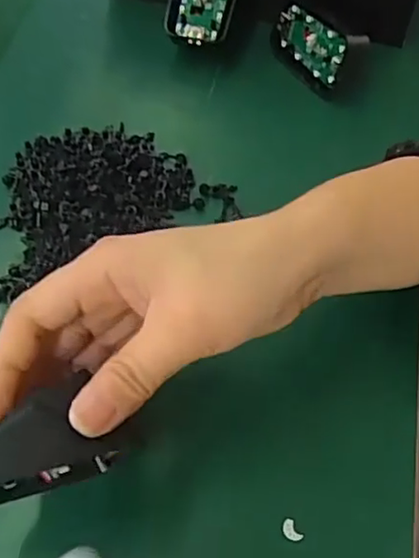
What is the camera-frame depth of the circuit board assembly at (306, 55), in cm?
43.0
